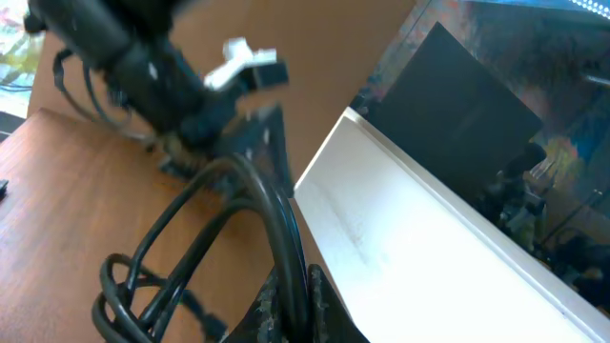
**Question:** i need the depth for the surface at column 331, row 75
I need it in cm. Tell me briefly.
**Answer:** It's about 101.0cm away.

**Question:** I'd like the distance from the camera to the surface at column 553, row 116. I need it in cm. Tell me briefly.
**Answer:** Its depth is about 337.7cm.

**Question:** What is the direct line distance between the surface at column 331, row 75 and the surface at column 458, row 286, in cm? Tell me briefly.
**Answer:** 70.8cm

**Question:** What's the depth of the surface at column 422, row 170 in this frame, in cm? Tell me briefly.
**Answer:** It's roughly 79.1cm from the lens.

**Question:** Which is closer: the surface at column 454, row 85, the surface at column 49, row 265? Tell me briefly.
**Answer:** The surface at column 49, row 265, it seems.

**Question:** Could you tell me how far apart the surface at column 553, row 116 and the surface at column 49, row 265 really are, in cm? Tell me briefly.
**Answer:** Around 435.0cm.

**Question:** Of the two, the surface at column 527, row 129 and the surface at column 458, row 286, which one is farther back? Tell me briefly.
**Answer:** The surface at column 527, row 129.

